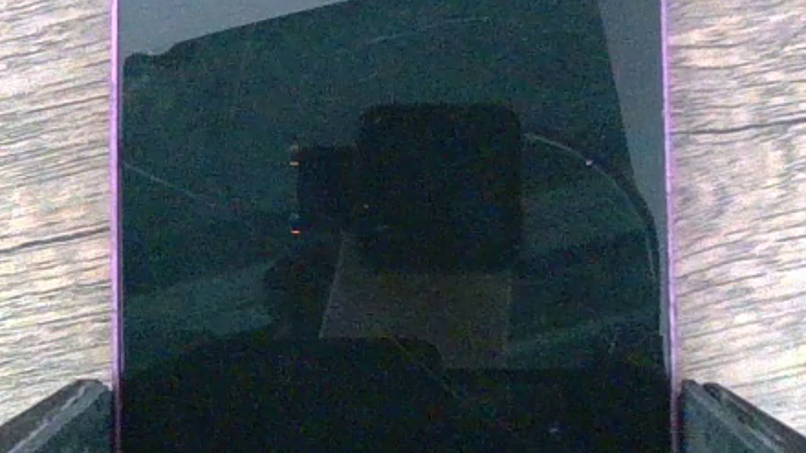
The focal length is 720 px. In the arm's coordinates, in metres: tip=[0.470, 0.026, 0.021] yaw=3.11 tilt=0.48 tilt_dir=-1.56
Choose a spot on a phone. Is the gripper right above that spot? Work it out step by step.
Phone: pixel (394, 351)
Where the gripper would land: (396, 427)
Gap right in the picture ≈ 0.000 m
Gap up in the picture ≈ 0.011 m
Picture right, in the arm's axes = (cos(yaw), sin(yaw)) = (cos(3.11), sin(3.11)) = (-1.000, 0.032)
Picture up, in the arm's axes = (-sin(yaw), cos(yaw)) = (-0.032, -1.000)
Move = gap right * picture right + gap up * picture up = 0.000 * (-1.000, 0.032) + 0.011 * (-0.032, -1.000) = (0.000, -0.011) m
Goal = tip + move = (0.470, 0.026) + (0.000, -0.011) = (0.470, 0.015) m
Length of the move = sqrt(0.000^2 + (-0.011)^2) = 0.011 m
Lined up (within 0.02 m)? 0.011 < 0.02, so yes
